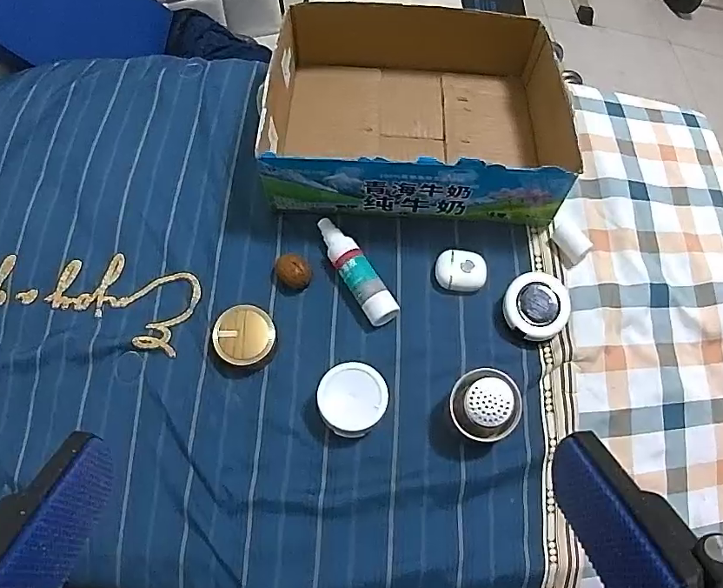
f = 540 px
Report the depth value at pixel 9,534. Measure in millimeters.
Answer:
73
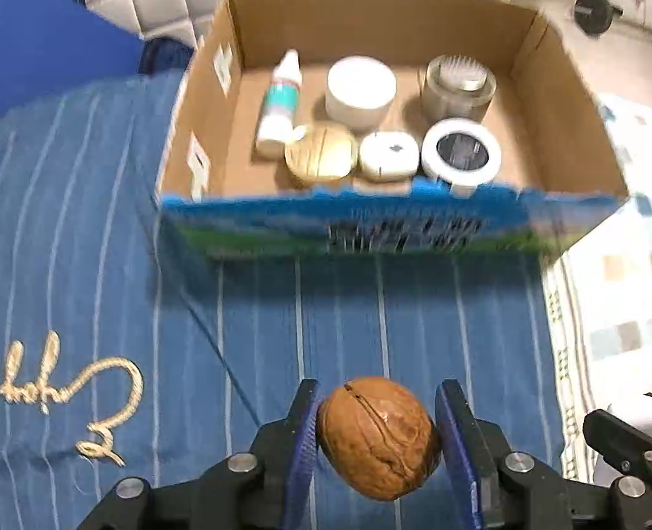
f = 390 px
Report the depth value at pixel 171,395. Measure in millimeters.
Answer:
284
